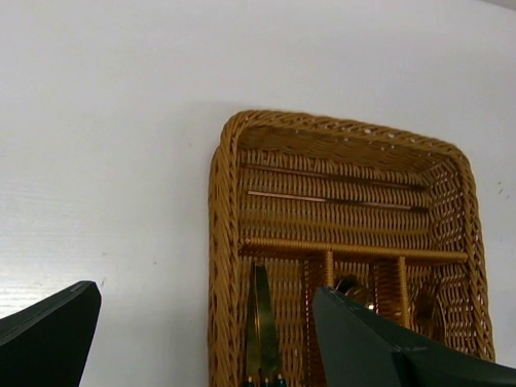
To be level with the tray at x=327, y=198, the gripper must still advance 0.238 m.
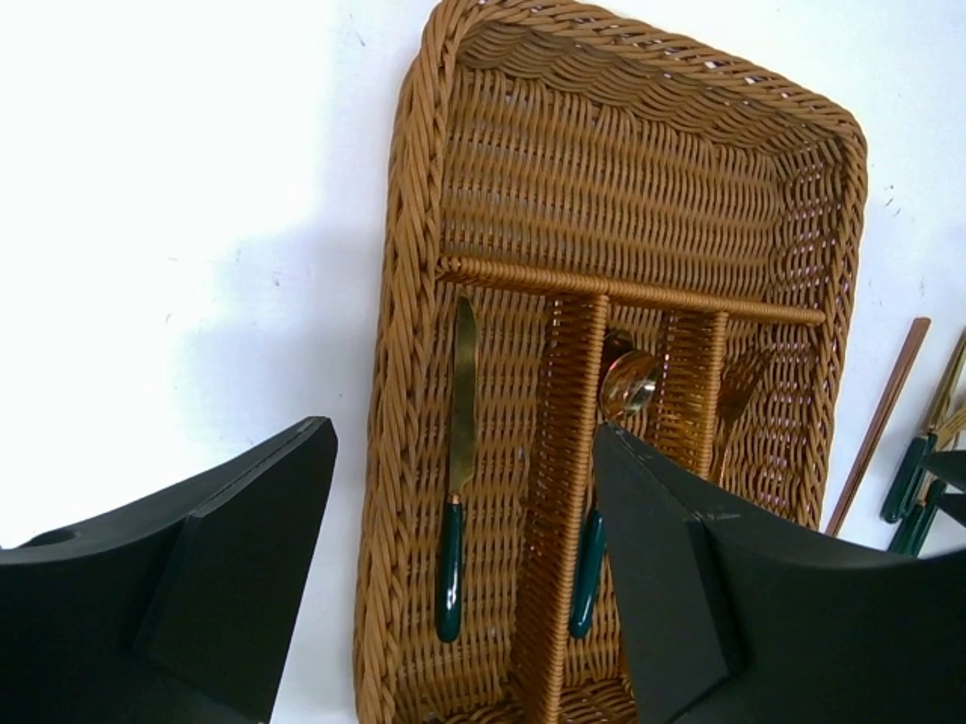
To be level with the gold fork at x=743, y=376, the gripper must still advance 0.169 m.
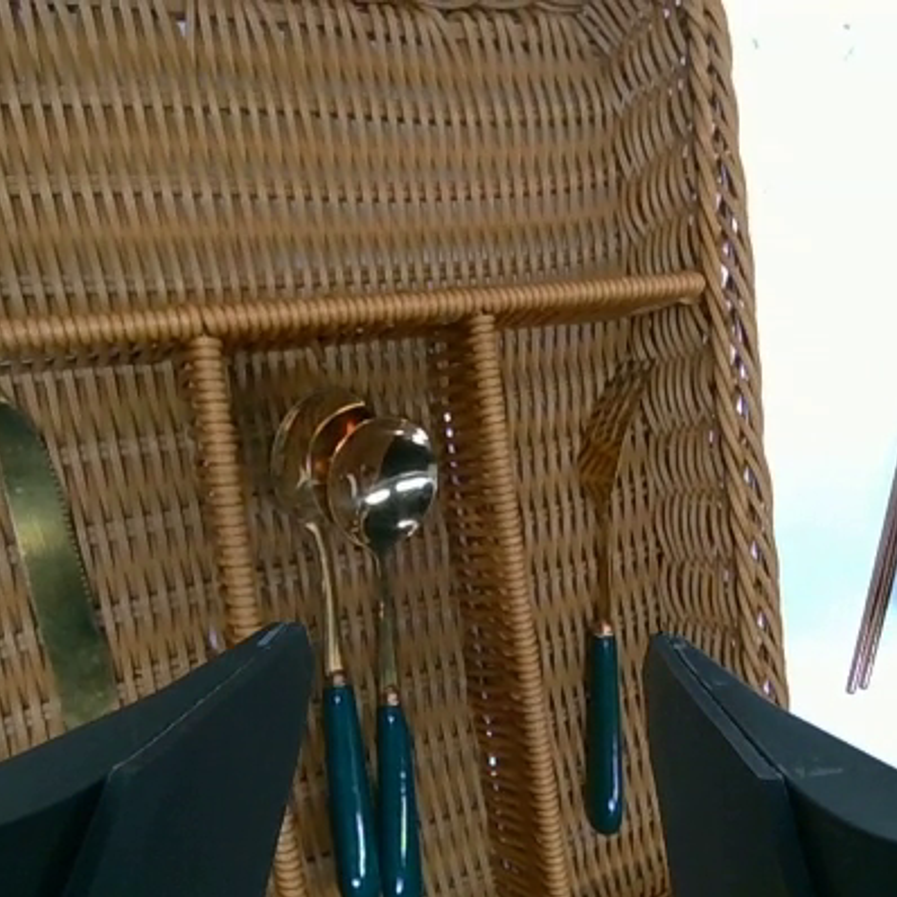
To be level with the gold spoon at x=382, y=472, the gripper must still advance 0.118 m.
